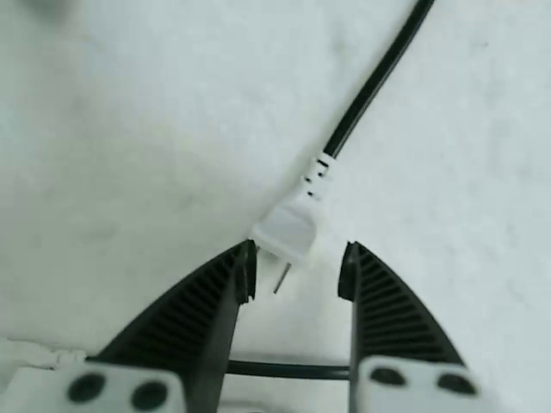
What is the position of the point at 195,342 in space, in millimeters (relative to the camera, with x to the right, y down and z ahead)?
(-20, 31, 89)

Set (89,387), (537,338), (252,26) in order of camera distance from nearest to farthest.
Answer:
1. (89,387)
2. (252,26)
3. (537,338)

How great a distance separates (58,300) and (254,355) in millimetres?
85

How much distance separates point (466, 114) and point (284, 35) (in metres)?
0.066

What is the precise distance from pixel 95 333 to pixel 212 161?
9.3 centimetres

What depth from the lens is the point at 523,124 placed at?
131 mm

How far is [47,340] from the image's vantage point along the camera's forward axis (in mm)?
169

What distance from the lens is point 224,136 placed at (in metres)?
0.139

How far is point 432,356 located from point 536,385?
0.365ft

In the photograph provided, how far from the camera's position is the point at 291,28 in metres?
0.127

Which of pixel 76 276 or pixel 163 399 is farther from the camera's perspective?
pixel 76 276

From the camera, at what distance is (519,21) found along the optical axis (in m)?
0.123

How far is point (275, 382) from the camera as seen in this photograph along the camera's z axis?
6.58 inches

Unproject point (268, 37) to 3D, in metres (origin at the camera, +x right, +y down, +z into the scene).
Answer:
(-0.005, -0.056, 0.130)

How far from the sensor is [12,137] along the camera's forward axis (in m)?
0.145

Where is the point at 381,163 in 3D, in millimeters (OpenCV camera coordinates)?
(34, -15, 137)

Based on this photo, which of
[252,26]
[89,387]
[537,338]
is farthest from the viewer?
[537,338]

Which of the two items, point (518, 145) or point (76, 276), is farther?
point (76, 276)

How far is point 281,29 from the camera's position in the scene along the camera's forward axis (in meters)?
0.128

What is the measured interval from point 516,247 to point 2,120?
7.66 inches

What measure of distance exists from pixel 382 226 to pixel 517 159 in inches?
2.00

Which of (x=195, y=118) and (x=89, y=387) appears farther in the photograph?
(x=195, y=118)

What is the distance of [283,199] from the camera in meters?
0.143
